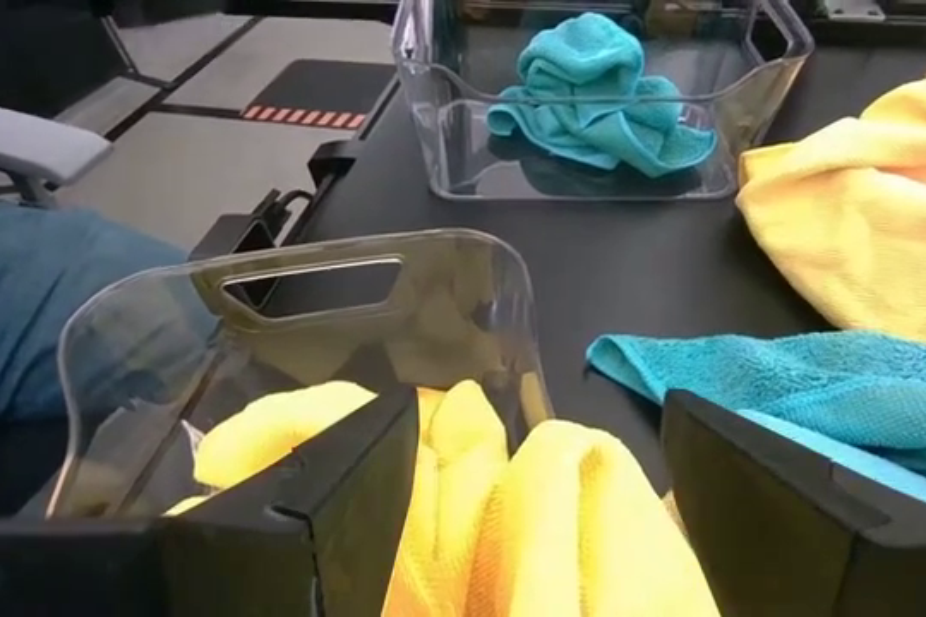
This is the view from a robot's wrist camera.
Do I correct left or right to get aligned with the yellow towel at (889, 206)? right
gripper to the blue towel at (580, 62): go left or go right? right
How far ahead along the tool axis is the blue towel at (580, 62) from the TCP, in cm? roughly 33.3 cm
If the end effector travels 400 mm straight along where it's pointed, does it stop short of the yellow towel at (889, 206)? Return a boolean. false
